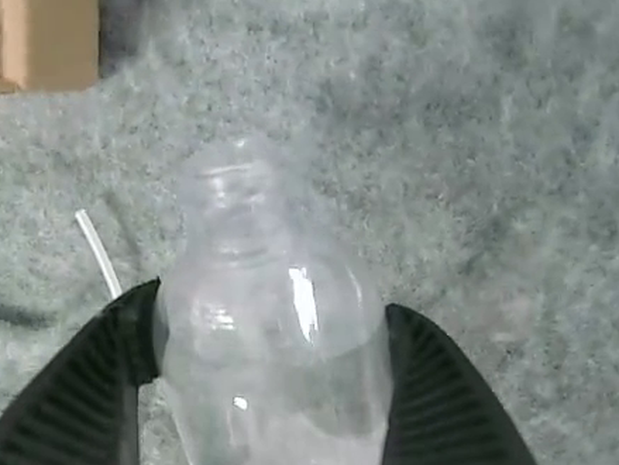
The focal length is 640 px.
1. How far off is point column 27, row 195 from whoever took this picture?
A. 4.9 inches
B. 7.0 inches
B
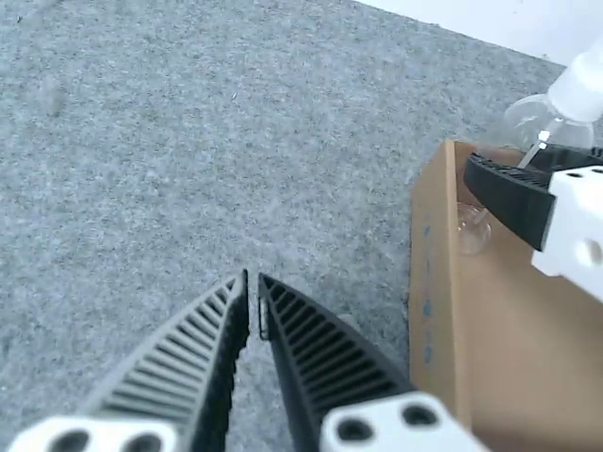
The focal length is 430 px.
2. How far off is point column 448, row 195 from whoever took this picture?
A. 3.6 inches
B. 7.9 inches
B
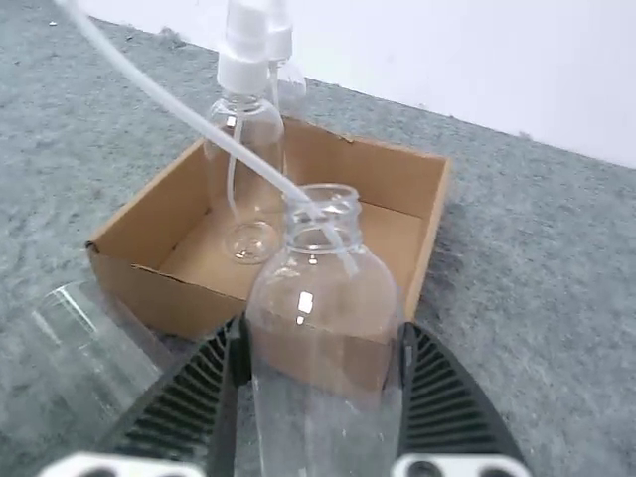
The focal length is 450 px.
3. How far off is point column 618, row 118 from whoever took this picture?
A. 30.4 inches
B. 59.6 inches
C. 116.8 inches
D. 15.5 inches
D
